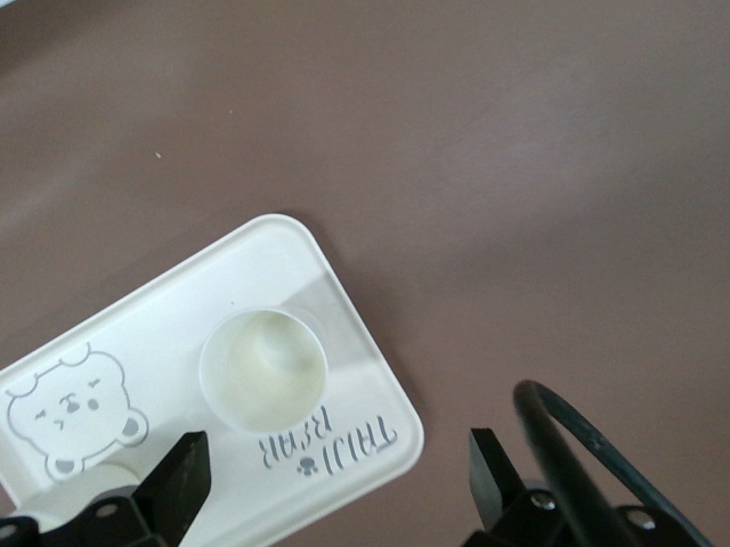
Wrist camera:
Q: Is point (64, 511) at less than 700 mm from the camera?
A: yes
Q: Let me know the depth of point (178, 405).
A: 346 mm
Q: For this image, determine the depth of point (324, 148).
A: 332 mm
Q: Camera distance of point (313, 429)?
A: 342 mm
